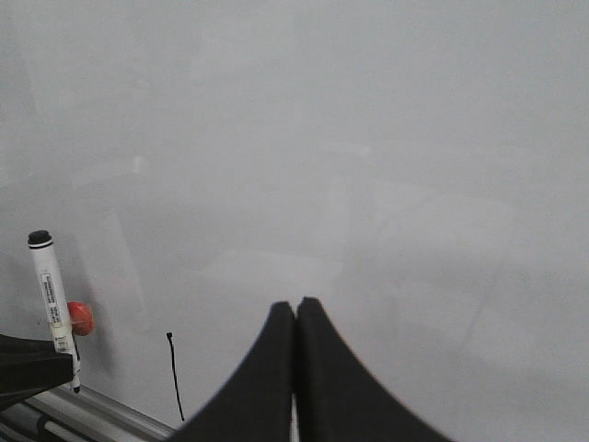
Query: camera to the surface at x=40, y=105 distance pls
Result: 31.6 centimeters
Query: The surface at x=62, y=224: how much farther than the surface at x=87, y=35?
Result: 8.2 centimeters
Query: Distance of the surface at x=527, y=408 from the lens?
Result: 22.5 centimeters
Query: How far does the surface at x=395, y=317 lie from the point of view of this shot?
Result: 24.0 centimeters
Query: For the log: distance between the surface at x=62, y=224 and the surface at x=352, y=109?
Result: 26.3 centimeters
